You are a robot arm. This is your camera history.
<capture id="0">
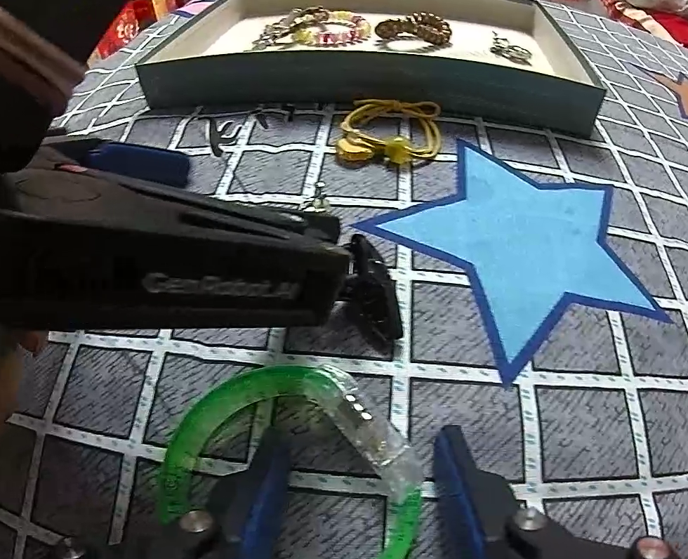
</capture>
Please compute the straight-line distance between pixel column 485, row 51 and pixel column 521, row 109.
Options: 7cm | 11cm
11cm
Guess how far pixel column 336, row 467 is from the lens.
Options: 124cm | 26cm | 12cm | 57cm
12cm
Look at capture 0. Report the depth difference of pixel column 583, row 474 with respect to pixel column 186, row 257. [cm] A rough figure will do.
3cm
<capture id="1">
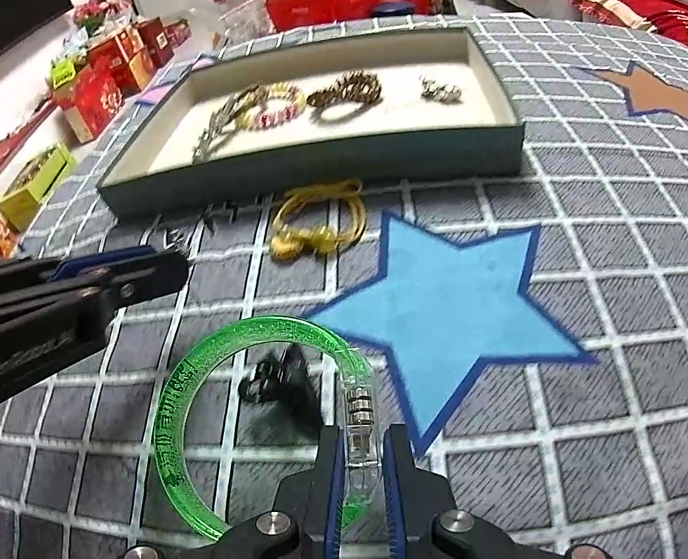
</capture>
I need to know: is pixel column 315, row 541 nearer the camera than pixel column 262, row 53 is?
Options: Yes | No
Yes
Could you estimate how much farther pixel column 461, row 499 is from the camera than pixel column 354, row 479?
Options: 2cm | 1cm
2cm
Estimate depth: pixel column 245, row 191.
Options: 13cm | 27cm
27cm
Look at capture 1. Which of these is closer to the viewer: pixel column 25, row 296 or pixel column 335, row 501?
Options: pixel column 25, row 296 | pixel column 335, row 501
pixel column 335, row 501
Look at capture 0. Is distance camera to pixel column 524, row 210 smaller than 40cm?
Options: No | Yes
Yes
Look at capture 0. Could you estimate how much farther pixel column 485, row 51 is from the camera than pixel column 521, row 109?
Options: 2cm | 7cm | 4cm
7cm
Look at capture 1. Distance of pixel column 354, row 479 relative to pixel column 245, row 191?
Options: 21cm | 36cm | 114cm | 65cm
21cm
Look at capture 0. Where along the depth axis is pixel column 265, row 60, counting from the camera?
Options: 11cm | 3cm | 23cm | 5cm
23cm
